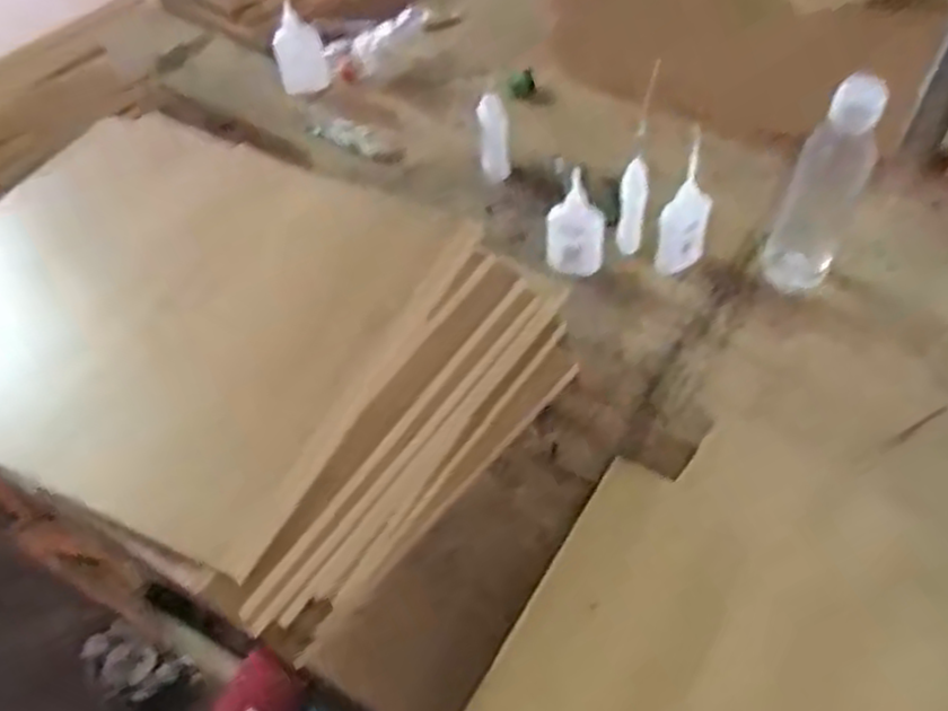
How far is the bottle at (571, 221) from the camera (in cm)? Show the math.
Edges: (576, 166), (576, 276)
True size: about 9.1 cm
Size in the image = 276 - 166 = 110 px
Focal length: about 800 px
Distance from the camera = focal length * true size / size in the image = 800 * 9.1 / 110 = 66.2 cm
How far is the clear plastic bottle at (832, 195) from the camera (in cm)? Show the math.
Edges: (874, 74), (779, 291)
True size: about 18.2 cm
Size in the image = sqrt((874 - 779)^2 + (291 - 74)^2) = 237 px
Distance from the camera = focal length * true size / size in the image = 800 * 18.2 / 237 = 61.4 cm
